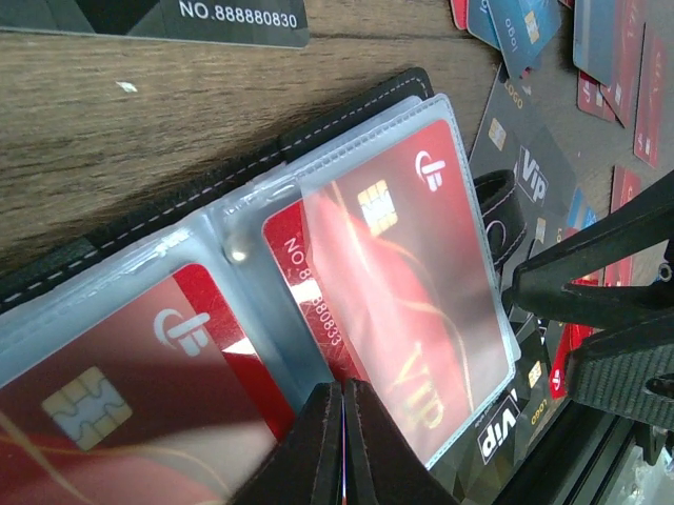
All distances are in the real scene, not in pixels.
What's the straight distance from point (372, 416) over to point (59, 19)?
Roughly 8.4 cm
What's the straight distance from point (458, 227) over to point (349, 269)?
Roughly 3.6 cm
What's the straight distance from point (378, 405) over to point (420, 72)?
Roughly 9.4 cm
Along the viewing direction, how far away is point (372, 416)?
Roughly 7.3 cm
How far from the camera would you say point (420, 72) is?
Roughly 12.0 cm
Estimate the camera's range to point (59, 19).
Roughly 6.5 cm
